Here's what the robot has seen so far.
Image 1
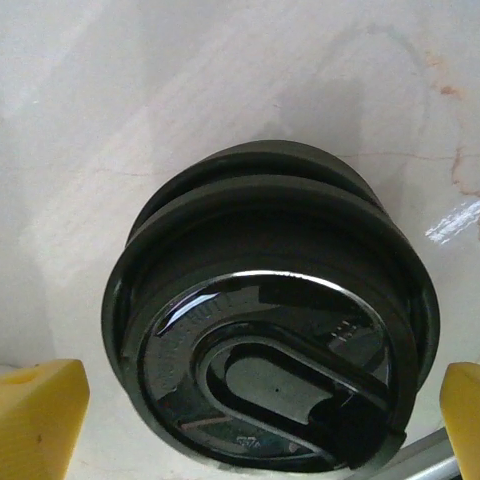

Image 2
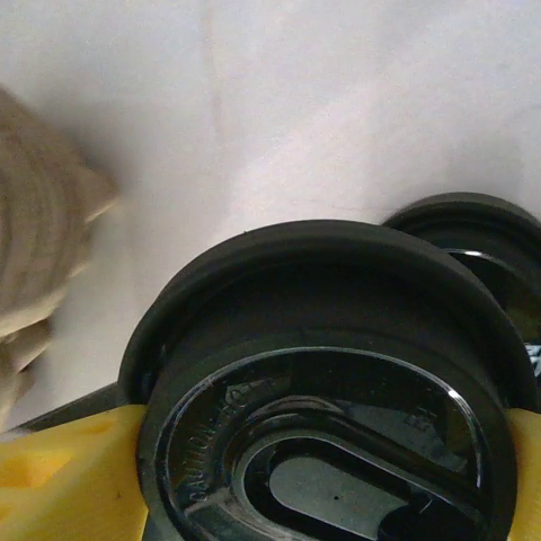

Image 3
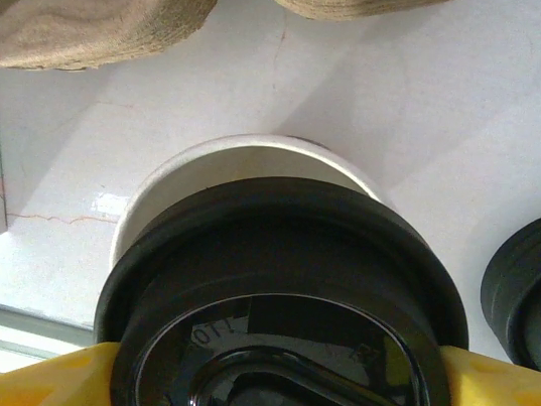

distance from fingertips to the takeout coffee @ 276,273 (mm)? 33
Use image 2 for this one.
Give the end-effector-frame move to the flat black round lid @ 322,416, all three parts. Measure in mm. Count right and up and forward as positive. (-1, 13, -10)
